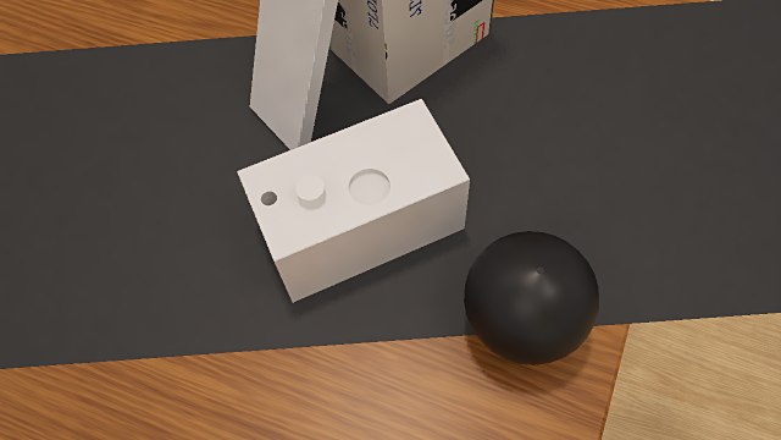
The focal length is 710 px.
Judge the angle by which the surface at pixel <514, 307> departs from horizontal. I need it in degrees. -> 37°
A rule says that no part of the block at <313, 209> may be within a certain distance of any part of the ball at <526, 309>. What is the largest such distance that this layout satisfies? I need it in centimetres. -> 3.0 cm
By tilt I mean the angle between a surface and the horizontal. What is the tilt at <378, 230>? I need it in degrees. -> 90°
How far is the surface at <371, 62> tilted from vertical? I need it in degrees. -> 0°
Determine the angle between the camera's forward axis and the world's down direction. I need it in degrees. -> 28°
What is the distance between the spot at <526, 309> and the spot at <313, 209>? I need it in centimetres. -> 11.7 cm
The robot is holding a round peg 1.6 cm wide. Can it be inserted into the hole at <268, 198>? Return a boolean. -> false
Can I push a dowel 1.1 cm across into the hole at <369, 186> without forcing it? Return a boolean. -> true
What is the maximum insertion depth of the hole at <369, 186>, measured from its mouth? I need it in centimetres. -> 0.4 cm
